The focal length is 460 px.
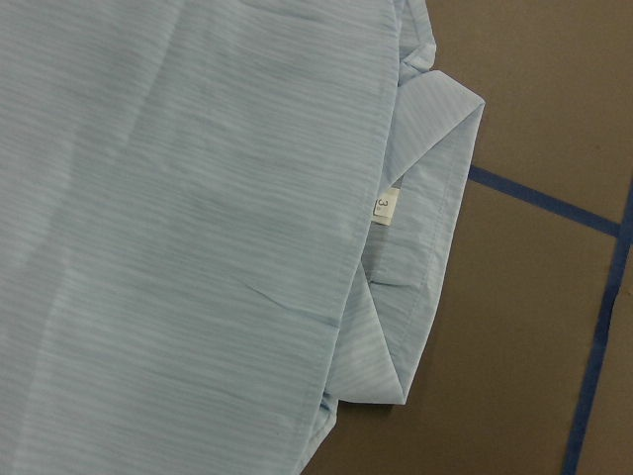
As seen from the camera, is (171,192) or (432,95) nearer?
(171,192)

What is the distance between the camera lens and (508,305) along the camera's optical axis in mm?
286

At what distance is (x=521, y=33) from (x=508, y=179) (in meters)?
0.108

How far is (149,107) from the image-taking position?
0.913ft

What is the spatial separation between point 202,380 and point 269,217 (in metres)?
0.101

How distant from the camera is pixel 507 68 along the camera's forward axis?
1.030 feet

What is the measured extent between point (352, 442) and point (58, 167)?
9.20 inches

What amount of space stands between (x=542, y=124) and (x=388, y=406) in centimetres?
21.2

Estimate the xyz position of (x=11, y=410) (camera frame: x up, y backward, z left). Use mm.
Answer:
(-93, -242, 163)

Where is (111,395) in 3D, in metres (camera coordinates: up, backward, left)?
(-0.087, -0.250, 0.113)

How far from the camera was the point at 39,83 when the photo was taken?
274mm

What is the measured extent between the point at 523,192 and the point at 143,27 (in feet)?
0.870

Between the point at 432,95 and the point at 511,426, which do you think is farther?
the point at 432,95

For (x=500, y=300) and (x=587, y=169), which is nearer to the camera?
(x=500, y=300)

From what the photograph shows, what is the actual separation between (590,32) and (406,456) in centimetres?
31.7

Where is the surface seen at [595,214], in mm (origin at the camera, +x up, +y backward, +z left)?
(15, -304, -185)

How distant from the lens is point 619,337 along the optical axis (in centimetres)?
29.1

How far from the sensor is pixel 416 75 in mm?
304

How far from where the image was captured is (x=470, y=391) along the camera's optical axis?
0.902ft

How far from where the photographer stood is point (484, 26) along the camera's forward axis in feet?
1.041

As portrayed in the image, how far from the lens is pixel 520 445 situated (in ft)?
0.894
